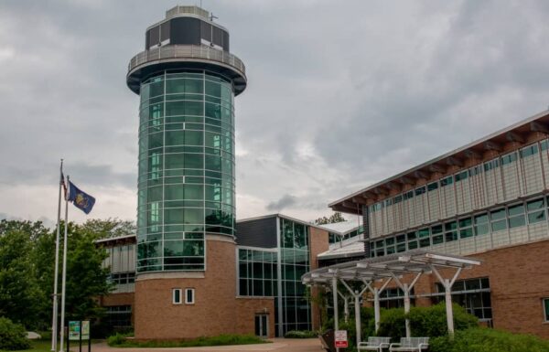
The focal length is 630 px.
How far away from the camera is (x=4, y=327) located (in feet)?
116

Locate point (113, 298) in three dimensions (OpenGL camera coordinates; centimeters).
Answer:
(-1385, -1051, -5372)

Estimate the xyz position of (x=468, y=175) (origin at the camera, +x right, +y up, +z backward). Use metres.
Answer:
(10.05, 0.05, -32.38)

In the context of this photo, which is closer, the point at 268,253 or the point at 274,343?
the point at 274,343

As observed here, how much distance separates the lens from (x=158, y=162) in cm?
4319

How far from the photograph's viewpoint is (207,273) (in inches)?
1636

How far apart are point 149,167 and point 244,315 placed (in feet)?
40.6

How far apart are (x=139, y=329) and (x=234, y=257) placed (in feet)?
26.5

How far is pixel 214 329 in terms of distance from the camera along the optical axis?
41.2m

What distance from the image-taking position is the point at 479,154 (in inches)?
1241

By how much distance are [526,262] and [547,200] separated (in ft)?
9.75

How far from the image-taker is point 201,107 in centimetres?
4394

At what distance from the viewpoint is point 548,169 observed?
2711 cm

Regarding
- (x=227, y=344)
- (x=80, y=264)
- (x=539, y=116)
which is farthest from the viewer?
(x=80, y=264)

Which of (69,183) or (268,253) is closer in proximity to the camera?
(69,183)

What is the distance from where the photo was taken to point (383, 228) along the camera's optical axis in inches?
1604

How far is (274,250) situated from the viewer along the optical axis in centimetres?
4909

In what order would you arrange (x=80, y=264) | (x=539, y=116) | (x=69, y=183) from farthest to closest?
(x=80, y=264) > (x=69, y=183) > (x=539, y=116)

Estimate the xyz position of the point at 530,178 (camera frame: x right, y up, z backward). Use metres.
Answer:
(11.47, -0.12, -28.09)

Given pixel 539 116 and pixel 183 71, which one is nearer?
pixel 539 116

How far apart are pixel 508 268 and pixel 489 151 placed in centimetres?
617

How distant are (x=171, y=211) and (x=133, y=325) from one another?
44.9ft

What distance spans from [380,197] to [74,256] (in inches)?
921
